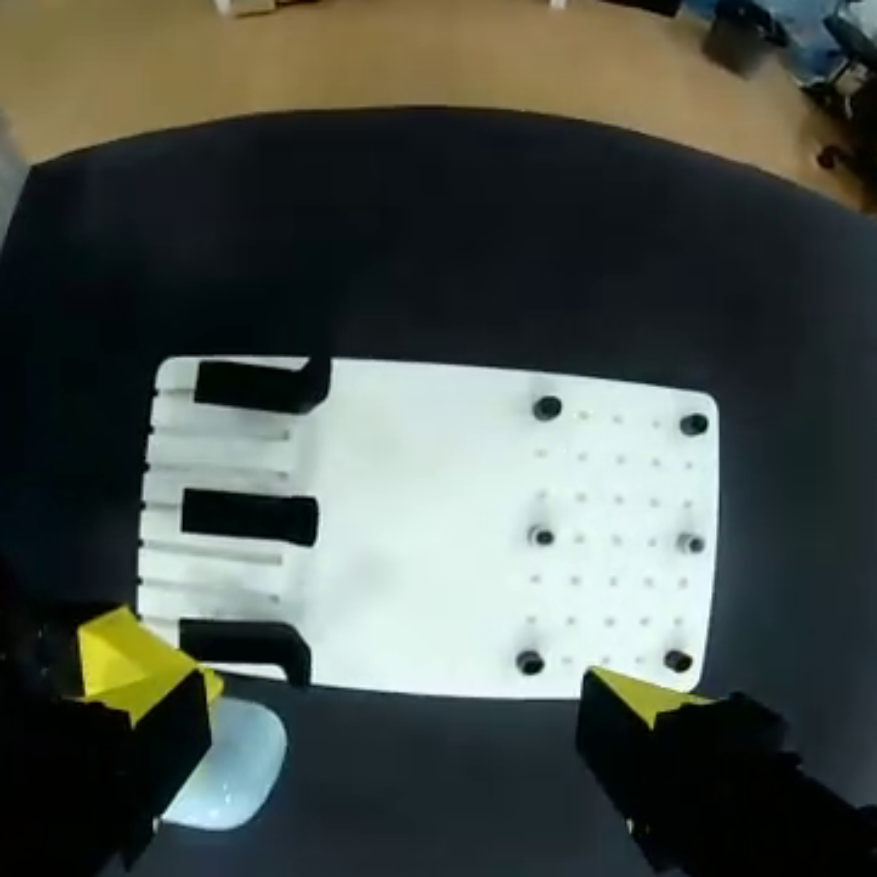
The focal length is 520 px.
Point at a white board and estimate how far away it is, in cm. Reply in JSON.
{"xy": [428, 584], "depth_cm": 23.7}
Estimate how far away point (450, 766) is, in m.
0.238
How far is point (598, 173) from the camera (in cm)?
25.3
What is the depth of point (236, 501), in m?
0.216
